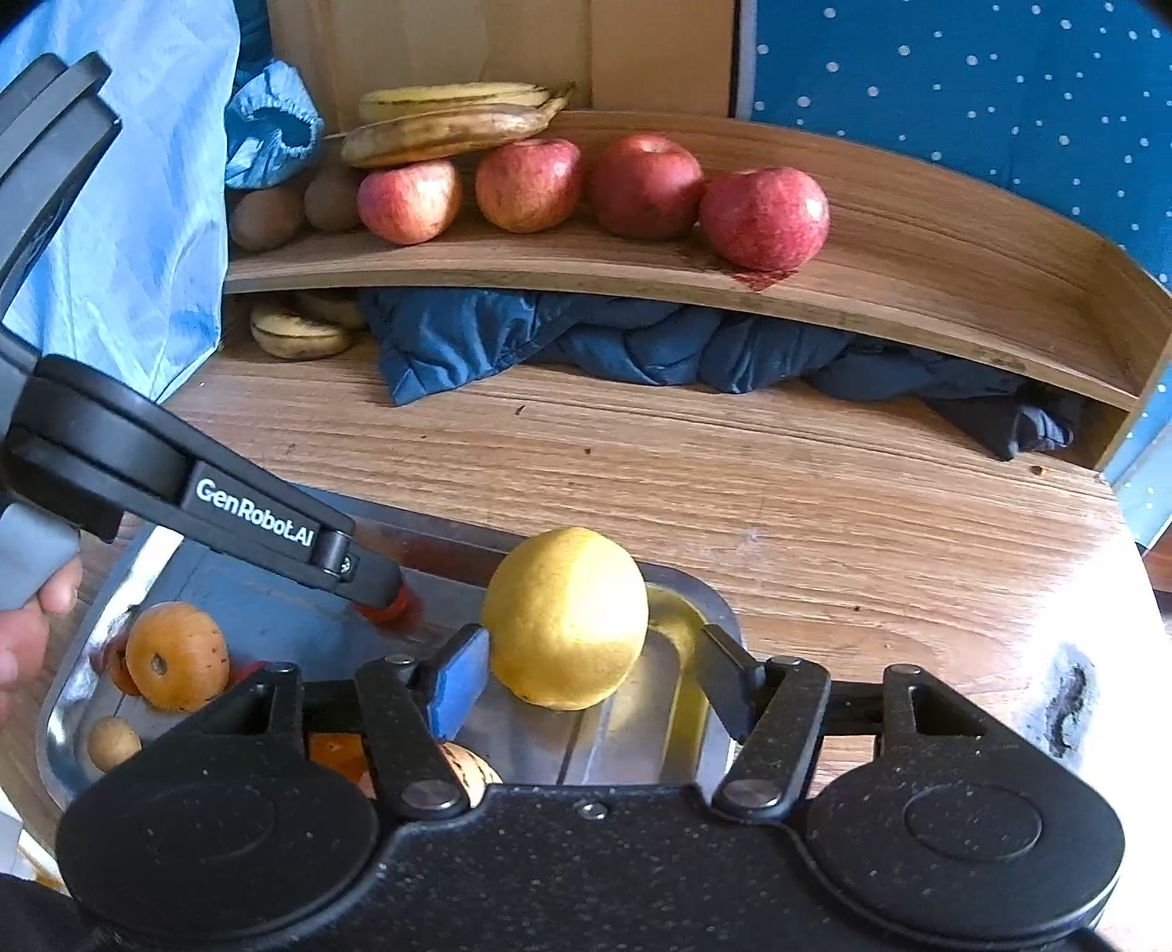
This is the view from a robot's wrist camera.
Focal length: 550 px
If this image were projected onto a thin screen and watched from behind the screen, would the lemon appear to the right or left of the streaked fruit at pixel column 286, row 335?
left
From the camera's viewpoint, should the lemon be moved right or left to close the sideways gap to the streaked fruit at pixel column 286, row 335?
left
